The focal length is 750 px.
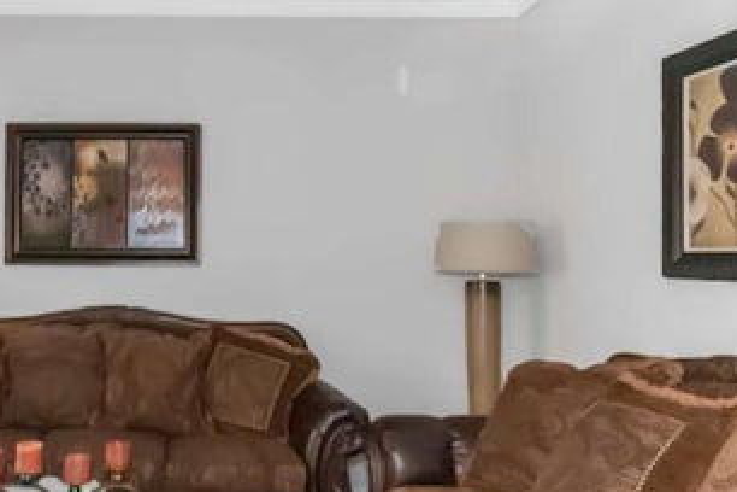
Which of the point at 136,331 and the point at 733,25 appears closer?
the point at 733,25

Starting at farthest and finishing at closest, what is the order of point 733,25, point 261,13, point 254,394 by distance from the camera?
point 261,13 > point 254,394 > point 733,25

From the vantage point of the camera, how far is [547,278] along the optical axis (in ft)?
12.9

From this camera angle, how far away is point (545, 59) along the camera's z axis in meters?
4.02

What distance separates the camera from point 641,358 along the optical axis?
2.82 metres

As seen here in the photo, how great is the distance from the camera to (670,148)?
303cm

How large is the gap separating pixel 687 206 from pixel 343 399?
147 centimetres

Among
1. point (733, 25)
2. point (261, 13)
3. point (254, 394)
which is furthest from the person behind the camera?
point (261, 13)

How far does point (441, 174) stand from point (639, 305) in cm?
132

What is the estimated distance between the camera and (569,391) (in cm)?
265

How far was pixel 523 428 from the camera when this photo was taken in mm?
2658

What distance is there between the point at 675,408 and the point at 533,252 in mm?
1558

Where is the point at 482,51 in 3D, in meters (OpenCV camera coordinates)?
(0.57, -1.02, 4.25)

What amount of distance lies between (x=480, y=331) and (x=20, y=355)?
2.22 metres

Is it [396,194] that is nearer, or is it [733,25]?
[733,25]

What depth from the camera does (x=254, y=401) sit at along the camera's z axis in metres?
3.34

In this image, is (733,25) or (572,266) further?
(572,266)

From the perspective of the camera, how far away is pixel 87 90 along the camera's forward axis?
3.82 metres

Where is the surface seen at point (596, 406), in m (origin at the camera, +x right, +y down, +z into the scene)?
(0.67, 0.50, 2.47)

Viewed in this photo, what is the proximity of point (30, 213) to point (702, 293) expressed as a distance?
9.89 ft

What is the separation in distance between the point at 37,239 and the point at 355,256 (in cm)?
169

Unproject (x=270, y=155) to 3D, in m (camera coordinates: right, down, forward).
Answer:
(-0.53, -0.48, 4.00)

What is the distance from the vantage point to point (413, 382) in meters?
4.10
